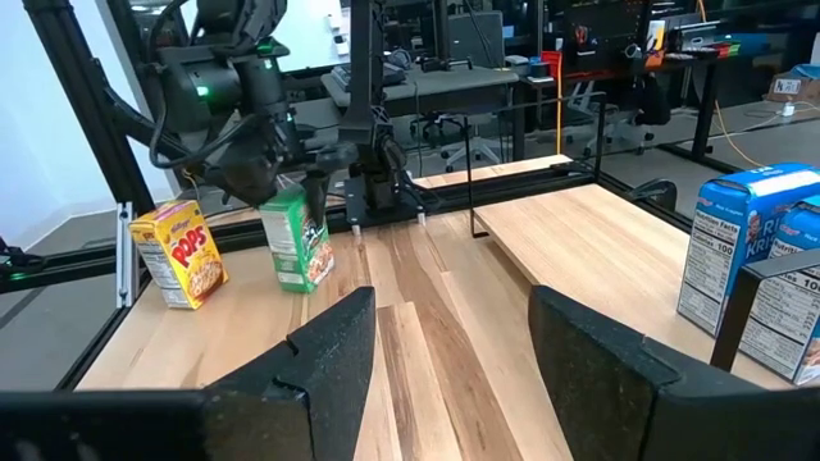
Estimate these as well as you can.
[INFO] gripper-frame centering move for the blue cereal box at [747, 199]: 21.2 cm to the right; 2.3 cm down
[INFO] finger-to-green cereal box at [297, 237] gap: 41.5 cm
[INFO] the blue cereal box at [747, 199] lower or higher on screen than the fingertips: higher
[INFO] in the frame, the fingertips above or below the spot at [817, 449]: above
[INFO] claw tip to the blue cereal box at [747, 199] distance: 27.4 cm
